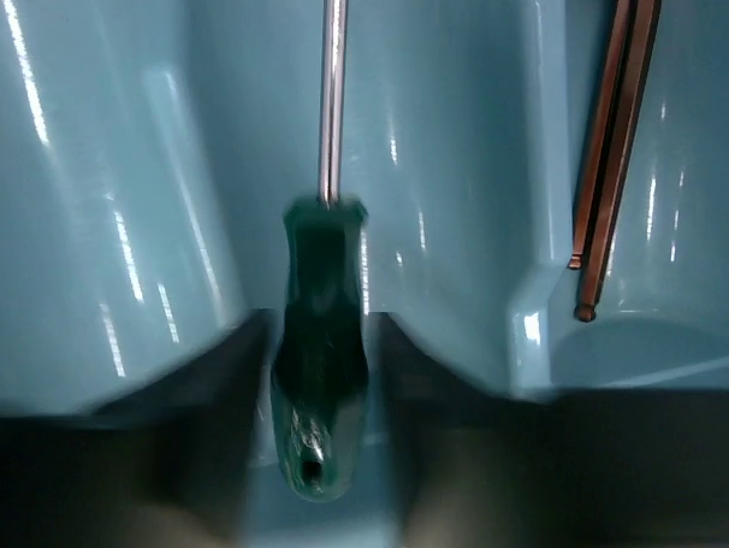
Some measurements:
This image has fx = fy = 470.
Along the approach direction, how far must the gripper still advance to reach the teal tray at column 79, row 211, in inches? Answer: The teal tray at column 79, row 211 is 2.6 in ahead.
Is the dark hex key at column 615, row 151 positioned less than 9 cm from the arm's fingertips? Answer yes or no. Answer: no
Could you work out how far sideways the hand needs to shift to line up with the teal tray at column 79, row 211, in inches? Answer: I'd say 4.2 in left.
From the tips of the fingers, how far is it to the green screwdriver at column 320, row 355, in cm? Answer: The gap is 3.1 cm.
